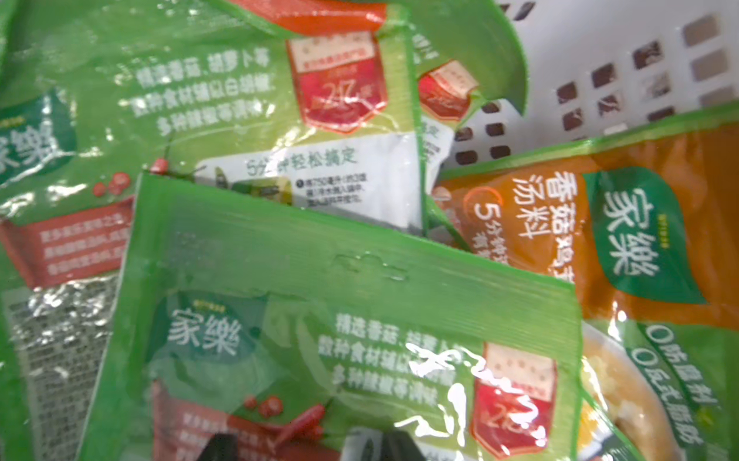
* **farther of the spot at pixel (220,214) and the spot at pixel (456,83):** the spot at pixel (456,83)
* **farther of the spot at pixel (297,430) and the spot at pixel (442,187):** the spot at pixel (442,187)
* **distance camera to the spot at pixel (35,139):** 8.4 cm
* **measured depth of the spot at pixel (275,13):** 9.3 cm
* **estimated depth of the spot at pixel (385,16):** 10.4 cm
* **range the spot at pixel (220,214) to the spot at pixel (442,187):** 8.5 cm
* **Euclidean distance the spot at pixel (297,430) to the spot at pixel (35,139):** 9.1 cm
